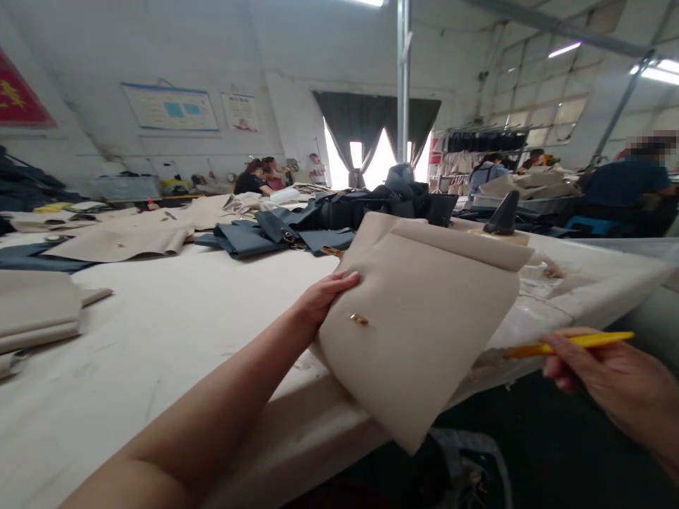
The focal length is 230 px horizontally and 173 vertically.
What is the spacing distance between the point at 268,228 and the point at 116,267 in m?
0.511

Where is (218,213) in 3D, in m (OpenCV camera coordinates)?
(-0.628, -0.283, 1.255)

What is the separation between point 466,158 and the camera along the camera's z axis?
513.5 cm

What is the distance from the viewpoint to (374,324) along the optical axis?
0.854 feet

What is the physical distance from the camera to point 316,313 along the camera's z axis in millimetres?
307

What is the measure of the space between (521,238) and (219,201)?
1.573 metres

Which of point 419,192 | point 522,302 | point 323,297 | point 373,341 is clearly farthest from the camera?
point 419,192

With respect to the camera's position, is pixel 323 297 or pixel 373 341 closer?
pixel 373 341

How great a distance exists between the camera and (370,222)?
1.551 ft

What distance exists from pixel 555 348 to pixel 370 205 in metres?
0.752

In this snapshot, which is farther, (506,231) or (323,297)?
(506,231)

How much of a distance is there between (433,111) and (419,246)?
34.741ft

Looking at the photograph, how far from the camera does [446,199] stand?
35.85 inches

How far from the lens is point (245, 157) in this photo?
6056mm

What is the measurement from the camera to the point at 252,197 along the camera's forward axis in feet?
7.283

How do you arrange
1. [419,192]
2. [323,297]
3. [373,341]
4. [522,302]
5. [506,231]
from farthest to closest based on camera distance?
1. [419,192]
2. [506,231]
3. [522,302]
4. [323,297]
5. [373,341]

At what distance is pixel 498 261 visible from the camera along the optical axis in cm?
28.8

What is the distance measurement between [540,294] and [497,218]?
0.836ft

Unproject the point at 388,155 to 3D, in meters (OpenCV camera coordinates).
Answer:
(1.520, -4.067, 6.903)

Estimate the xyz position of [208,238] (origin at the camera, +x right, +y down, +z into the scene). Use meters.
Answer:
(-0.499, -0.079, 0.924)

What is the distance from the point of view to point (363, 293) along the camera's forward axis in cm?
29.4

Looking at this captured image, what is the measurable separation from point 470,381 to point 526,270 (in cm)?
36.6
